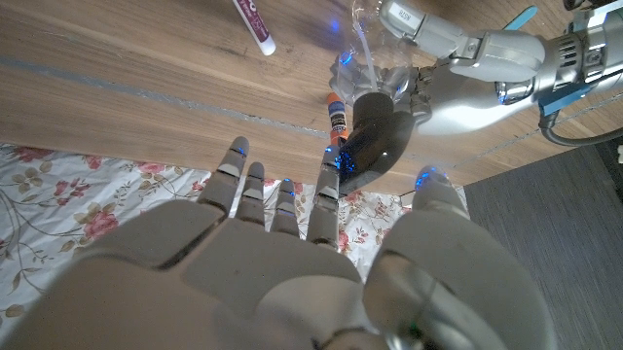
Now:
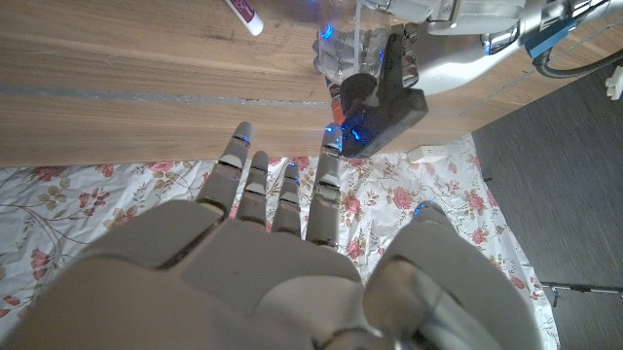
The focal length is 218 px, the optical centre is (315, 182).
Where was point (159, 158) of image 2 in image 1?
[150, 159]
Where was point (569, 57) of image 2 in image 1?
[557, 130]
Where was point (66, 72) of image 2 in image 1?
[75, 57]
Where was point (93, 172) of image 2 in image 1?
[79, 161]
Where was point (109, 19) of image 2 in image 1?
[128, 16]
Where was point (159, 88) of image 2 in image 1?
[164, 89]
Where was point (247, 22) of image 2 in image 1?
[261, 42]
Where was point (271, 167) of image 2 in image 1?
[264, 187]
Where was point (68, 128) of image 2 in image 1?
[63, 112]
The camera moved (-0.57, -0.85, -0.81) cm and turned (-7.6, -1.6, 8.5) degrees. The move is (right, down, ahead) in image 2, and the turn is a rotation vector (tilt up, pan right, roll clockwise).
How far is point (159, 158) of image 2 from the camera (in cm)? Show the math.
In image 1: (150, 159)
Lens distortion: small
Corrected for the turn = (150, 159) rotated by (7.6, 1.6, -8.5) degrees = (153, 154)
Parallax in x = 153 - 159 = -6 px, too small to triangulate
Depth ≈ 52.5 cm
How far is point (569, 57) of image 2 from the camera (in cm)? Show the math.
In image 1: (557, 130)
Lens distortion: small, but non-square pixels can throw off triangulation
Depth ≈ 47.3 cm
